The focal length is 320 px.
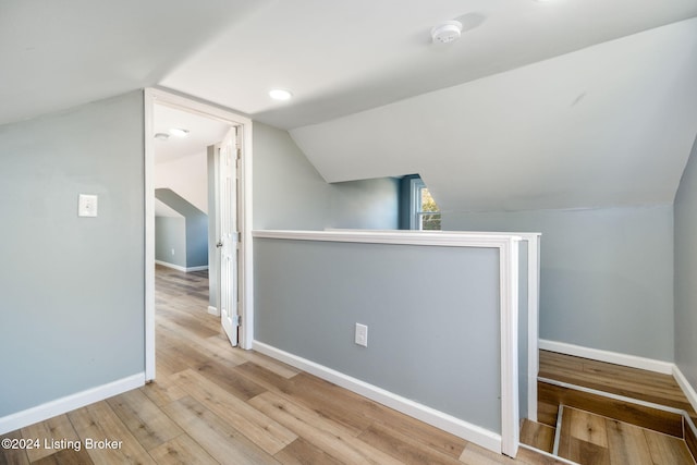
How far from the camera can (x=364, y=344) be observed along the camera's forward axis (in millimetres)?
2027

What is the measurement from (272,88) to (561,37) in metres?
1.61

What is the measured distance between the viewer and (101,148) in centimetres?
193

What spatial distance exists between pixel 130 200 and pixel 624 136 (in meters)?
3.11

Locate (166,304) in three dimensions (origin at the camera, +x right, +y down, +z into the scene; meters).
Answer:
(-2.38, 0.94, 4.24)

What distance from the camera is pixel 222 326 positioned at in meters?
3.30

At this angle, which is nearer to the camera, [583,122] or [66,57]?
[66,57]

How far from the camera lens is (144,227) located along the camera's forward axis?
6.95 feet

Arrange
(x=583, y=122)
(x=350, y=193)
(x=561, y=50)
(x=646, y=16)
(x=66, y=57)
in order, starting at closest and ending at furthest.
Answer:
1. (x=66, y=57)
2. (x=646, y=16)
3. (x=561, y=50)
4. (x=583, y=122)
5. (x=350, y=193)

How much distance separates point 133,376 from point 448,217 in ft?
9.46

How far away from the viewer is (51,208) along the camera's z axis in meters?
1.76

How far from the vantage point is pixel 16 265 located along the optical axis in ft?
5.43

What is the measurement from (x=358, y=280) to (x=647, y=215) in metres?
2.22

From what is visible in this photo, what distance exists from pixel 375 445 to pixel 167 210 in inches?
267

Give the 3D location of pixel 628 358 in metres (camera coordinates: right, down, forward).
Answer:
(2.15, 0.97, 2.48)

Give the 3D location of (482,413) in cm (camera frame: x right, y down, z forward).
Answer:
(65, 88, 158)

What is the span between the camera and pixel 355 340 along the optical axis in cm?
207

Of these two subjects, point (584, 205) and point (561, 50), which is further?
point (584, 205)

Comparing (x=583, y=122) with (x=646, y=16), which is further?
(x=583, y=122)

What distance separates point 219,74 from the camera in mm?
1919

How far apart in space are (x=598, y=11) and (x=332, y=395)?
234 cm

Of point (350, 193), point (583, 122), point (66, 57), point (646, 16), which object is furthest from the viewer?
point (350, 193)

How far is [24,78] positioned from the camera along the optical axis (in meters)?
1.19
